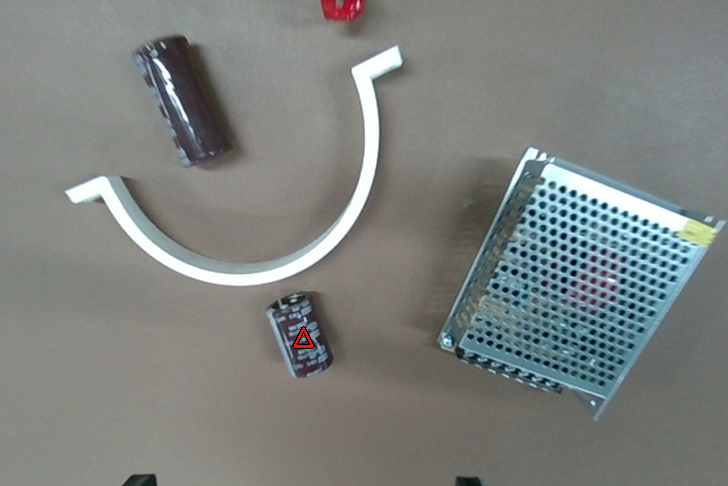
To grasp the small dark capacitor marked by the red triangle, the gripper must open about 2.8cm.
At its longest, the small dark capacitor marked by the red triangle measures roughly 5.2cm.
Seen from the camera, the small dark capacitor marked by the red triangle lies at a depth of 31.0cm.
